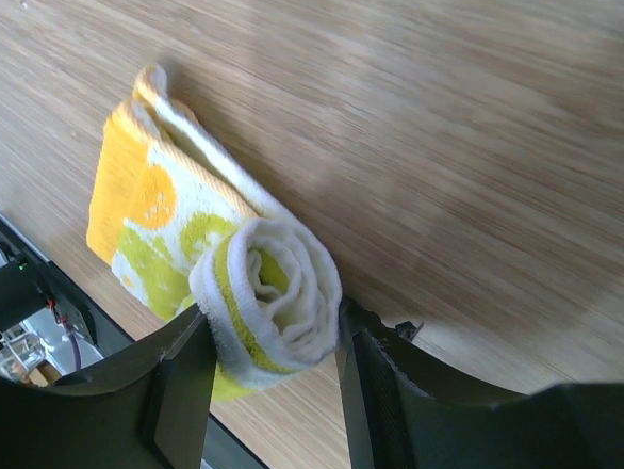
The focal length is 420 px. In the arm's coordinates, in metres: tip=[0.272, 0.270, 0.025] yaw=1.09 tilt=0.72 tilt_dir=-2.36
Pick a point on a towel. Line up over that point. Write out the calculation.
Towel: pixel (184, 227)
Where the gripper would land: (303, 279)
Offset right in the picture ≈ -0.040 m
Offset up in the picture ≈ 0.018 m
Picture right, in the arm's axes = (cos(yaw), sin(yaw)) = (cos(1.09), sin(1.09)) = (0.462, 0.887)
Picture up, in the arm's axes = (-sin(yaw), cos(yaw)) = (-0.887, 0.462)
Move = offset right × picture right + offset up × picture up = -0.040 × (0.462, 0.887) + 0.018 × (-0.887, 0.462) = (-0.034, -0.027) m
Goal = tip + move = (0.272, 0.270) + (-0.034, -0.027) = (0.238, 0.243) m
Length of the move = √((-0.034)² + (-0.027)²) = 0.043 m
Already lined up (within 0.02 m)? 0.043 ≥ 0.02, so no
